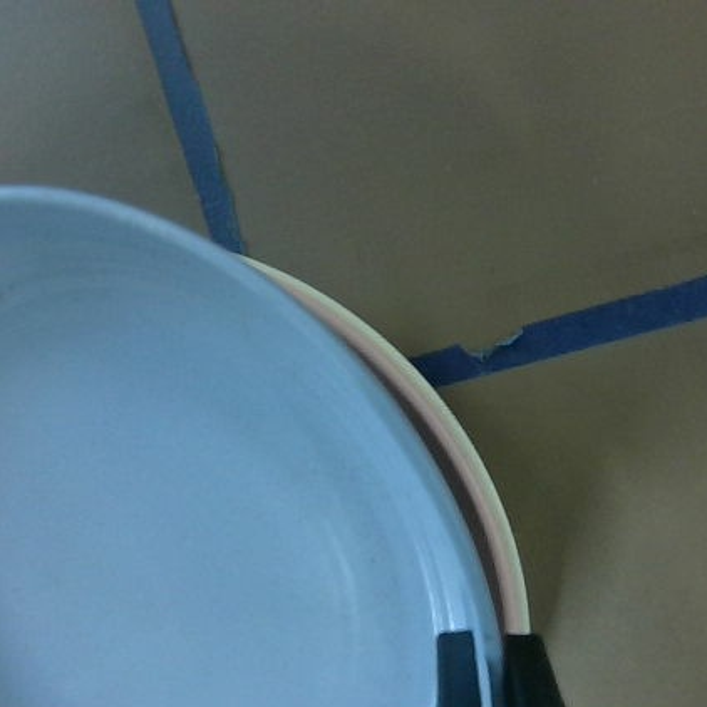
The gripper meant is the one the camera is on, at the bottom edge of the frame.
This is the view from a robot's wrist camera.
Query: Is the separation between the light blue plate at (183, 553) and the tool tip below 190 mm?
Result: yep
